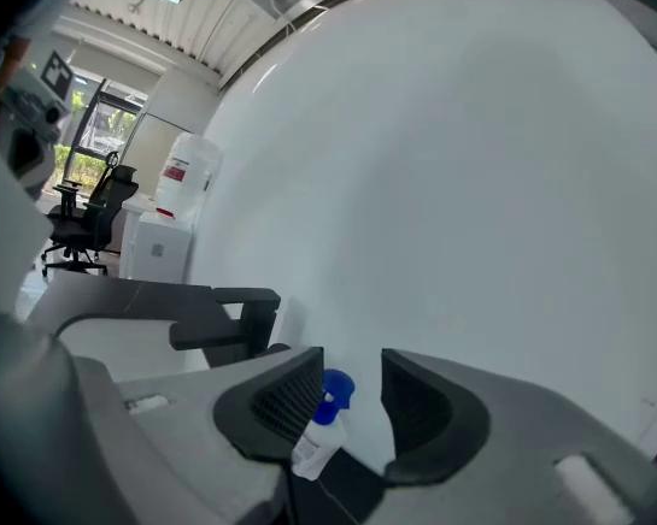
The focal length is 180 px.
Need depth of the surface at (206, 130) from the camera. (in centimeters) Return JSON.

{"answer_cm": 197.0}

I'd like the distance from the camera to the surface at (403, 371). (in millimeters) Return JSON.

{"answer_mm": 77}

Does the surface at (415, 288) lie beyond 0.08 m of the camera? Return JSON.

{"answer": true}

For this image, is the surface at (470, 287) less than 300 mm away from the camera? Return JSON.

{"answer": true}

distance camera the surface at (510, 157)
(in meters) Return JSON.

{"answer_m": 0.132}

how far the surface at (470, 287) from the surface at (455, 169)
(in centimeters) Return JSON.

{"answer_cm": 14.5}

